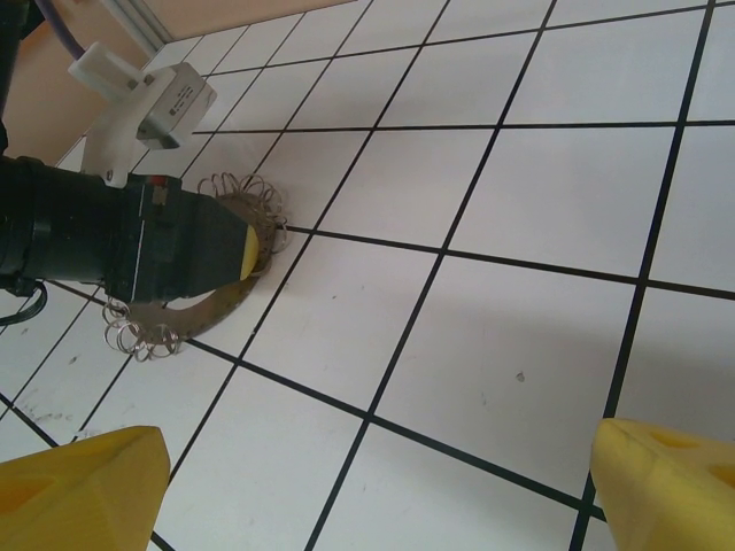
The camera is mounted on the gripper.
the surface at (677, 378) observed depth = 176 millimeters
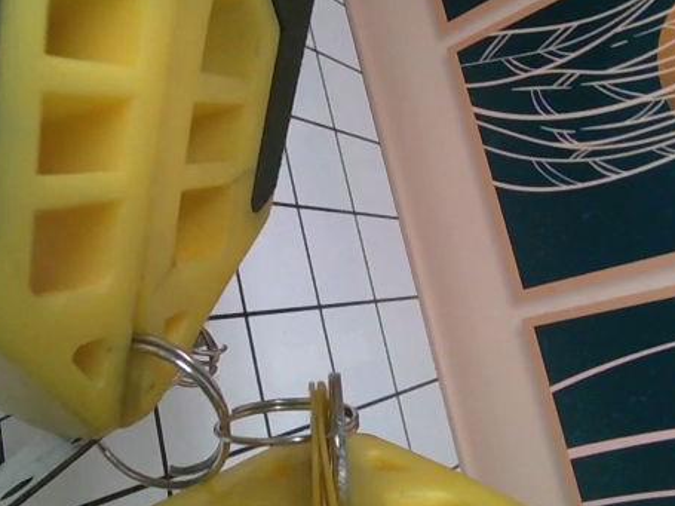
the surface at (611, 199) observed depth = 639 millimeters
